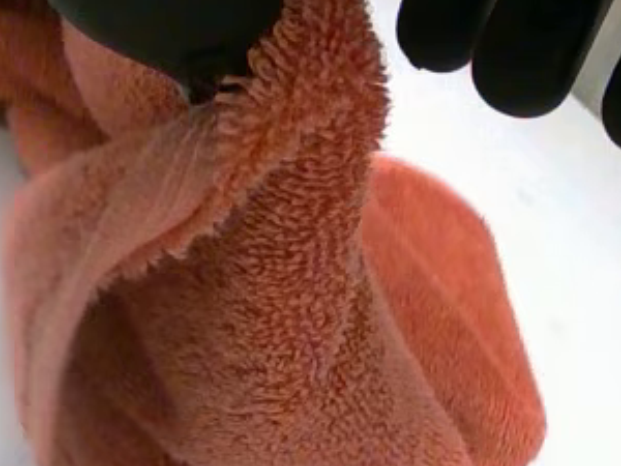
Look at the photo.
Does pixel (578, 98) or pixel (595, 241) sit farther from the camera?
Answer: Pixel (578, 98)
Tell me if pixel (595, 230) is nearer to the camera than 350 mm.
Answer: No
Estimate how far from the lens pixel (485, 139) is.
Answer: Approx. 545 mm
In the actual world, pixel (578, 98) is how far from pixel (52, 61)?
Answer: Approx. 550 mm
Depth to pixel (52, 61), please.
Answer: Approx. 311 mm
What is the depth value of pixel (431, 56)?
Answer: Approx. 140 mm
